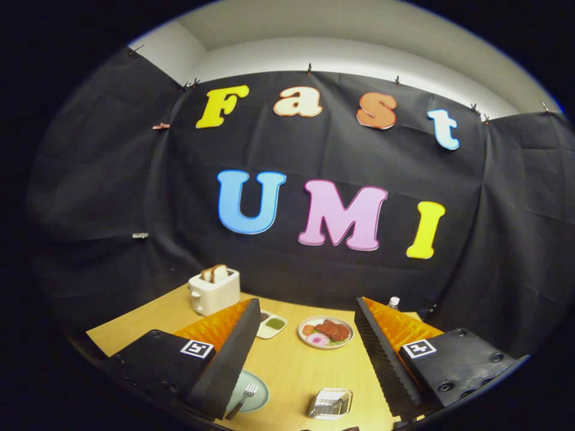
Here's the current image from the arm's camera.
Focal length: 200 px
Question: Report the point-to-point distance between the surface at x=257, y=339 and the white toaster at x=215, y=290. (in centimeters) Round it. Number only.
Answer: 24

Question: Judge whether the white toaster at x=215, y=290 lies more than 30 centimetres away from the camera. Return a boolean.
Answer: True

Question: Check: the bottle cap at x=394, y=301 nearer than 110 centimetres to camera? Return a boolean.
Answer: True

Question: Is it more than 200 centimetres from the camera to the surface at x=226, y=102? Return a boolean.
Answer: False

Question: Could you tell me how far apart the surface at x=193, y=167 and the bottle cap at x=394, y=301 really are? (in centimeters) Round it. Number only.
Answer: 110

